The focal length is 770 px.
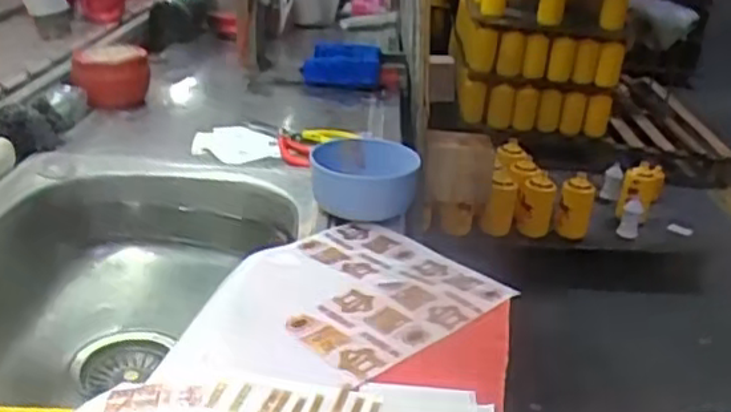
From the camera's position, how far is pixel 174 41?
1.363 meters

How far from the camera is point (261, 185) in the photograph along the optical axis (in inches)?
34.02

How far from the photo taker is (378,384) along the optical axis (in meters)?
0.519

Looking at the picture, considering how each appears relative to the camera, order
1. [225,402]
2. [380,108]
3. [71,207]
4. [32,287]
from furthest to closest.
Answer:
[380,108] > [71,207] > [32,287] > [225,402]

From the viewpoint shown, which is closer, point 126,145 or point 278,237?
point 278,237

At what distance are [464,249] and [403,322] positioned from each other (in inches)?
64.78

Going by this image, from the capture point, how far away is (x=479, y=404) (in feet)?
1.659

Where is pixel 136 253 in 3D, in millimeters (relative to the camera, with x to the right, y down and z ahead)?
(-248, 51, 835)

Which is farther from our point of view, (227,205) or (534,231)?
(534,231)

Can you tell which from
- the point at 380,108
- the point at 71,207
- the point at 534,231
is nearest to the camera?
the point at 71,207

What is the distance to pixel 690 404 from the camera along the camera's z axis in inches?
72.51

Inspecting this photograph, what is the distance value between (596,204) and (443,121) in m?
1.092

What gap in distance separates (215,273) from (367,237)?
203mm

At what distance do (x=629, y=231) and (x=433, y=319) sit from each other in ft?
6.770

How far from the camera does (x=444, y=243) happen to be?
7.363 ft

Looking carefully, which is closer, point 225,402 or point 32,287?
point 225,402

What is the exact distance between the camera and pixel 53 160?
0.866 metres

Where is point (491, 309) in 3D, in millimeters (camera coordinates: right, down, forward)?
(102, 84, 626)

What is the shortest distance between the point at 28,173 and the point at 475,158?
2.026ft

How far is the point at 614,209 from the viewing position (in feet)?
8.571

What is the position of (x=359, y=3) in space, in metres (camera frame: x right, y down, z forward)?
(-0.015, -0.516, 1.961)

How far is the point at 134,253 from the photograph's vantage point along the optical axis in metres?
0.834

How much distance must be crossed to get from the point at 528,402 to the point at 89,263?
3.814 feet
